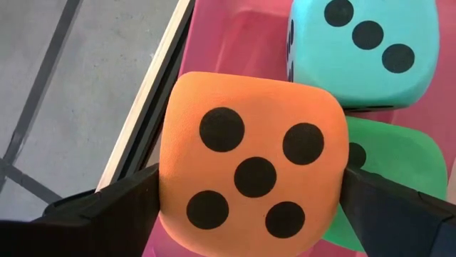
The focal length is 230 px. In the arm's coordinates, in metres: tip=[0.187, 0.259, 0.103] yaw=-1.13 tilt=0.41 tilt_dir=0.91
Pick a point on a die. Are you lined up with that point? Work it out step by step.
Die: at (254, 149)
Spot straight below the gripper: (251, 170)
Error right in the picture ≈ 0.003 m
Error up in the picture ≈ 0.011 m
Picture right, in the arm's axes = (cos(yaw), sin(yaw)) = (cos(-1.13), sin(-1.13)) = (0.427, -0.904)
Picture up, in the arm's axes = (-sin(yaw), cos(yaw)) = (0.904, 0.427)
Move = error right × picture right + error up × picture up = 0.003 × (0.427, -0.904) + 0.011 × (0.904, 0.427) = (0.011, 0.002) m
New position = tip + move = (0.187, 0.259) + (0.011, 0.002) = (0.198, 0.261) m
Distance to move = √(0.011² + 0.002²) = 0.011 m
Lined up (within 0.02 m)? 0.011 < 0.02, so yes
